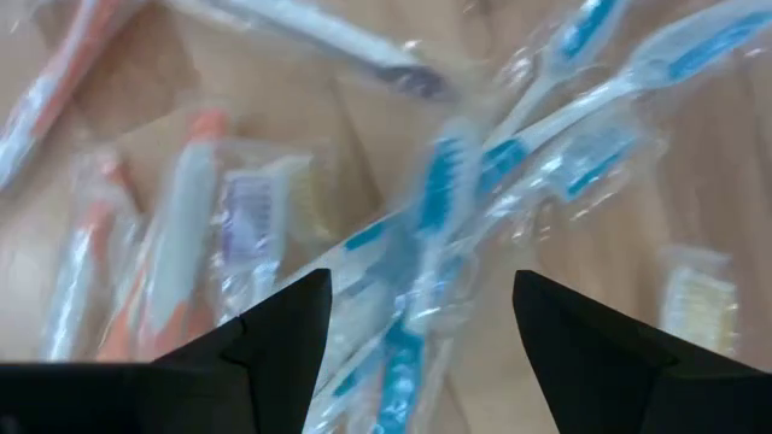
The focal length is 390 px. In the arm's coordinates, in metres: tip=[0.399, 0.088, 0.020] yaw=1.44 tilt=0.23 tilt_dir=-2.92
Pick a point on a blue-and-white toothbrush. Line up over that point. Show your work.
Blue-and-white toothbrush: at (690, 44)
Spot straight below the gripper: (422, 273)
Gap right in the image: about 0.067 m
Gap up in the image: about 0.064 m
Image right, in the arm's axes = (cos(yaw), sin(yaw)) = (cos(1.44), sin(1.44)) = (0.130, 0.991)
Image up, in the arm's axes = (-sin(yaw), cos(yaw)) = (-0.991, 0.130)
Move = gap right * image right + gap up * image up = 0.067 * (0.130, 0.991) + 0.064 * (-0.991, 0.130) = (-0.055, 0.075) m
New position = tip + move = (0.399, 0.088) + (-0.055, 0.075) = (0.344, 0.163) m
Distance to move = sqrt((-0.055)^2 + 0.075^2) = 0.093 m
Lined up before the move (within 0.02 m)? 0.093 >= 0.02, so no
